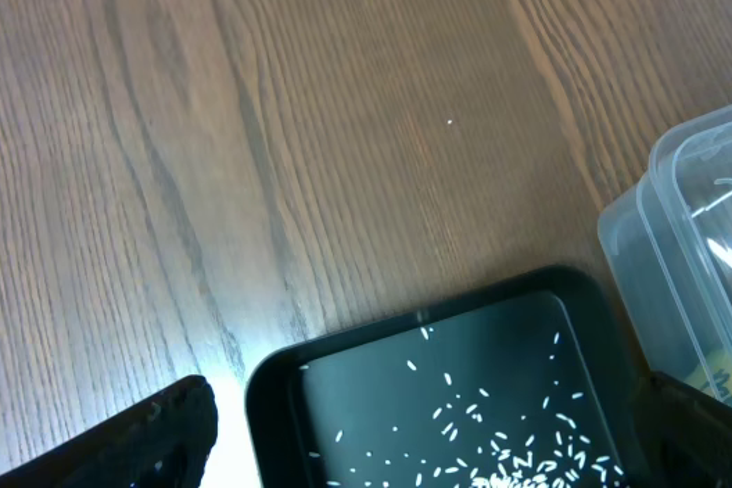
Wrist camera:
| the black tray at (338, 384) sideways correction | 5 cm left. |
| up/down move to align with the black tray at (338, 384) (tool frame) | 12 cm down. |
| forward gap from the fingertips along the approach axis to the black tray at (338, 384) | 12 cm. |
